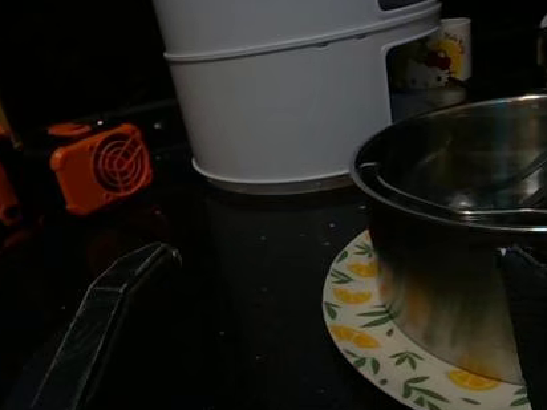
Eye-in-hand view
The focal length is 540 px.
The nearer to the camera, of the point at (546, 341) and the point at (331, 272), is the point at (546, 341).
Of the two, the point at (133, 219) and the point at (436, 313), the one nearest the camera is the point at (436, 313).
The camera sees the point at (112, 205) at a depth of 45.3 cm.
